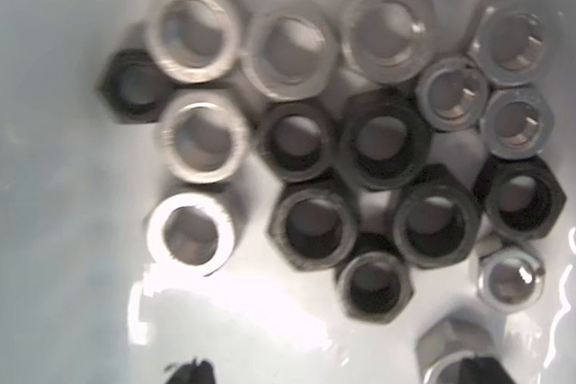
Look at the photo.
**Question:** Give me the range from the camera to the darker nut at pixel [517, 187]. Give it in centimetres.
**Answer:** 14.1

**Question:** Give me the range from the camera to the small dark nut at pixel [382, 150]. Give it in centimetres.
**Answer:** 13.9

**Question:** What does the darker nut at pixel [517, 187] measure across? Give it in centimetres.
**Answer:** 2.1

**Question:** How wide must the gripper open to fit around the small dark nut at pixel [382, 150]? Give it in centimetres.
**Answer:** 2.5

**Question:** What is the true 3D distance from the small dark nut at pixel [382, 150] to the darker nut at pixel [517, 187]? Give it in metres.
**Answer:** 0.039

